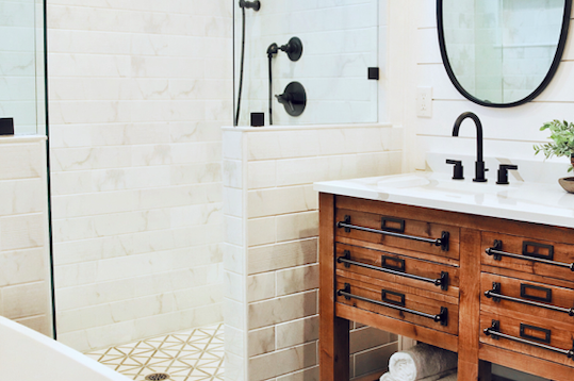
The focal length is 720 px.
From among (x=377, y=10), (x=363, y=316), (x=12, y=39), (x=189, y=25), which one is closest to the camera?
(x=12, y=39)

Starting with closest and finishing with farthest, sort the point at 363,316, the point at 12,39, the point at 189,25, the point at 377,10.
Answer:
the point at 12,39 → the point at 363,316 → the point at 377,10 → the point at 189,25

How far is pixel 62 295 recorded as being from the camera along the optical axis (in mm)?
3512

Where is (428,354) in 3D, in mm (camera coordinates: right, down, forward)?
(507, 587, 2559)

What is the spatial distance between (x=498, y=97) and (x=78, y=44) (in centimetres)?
195

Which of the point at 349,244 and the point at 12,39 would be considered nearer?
the point at 12,39

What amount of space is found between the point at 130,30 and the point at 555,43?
2033mm

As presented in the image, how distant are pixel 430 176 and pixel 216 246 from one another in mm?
1415

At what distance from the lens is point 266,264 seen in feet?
9.07

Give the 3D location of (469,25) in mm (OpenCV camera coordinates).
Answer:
(728, -663, 2799)

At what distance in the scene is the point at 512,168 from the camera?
264cm

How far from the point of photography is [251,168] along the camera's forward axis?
268cm

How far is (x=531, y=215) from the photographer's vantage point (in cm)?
194

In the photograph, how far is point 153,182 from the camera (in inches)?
145

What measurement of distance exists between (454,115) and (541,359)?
122cm

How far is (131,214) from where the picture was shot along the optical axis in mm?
3644

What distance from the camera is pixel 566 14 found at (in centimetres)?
246

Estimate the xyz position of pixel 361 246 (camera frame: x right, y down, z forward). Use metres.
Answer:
(0.26, 0.20, 2.53)

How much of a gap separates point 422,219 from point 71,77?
193cm

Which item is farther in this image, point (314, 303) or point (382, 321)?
point (314, 303)

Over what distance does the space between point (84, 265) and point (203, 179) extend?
725 millimetres

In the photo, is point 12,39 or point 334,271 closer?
point 12,39

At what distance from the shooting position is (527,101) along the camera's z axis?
2.63 m
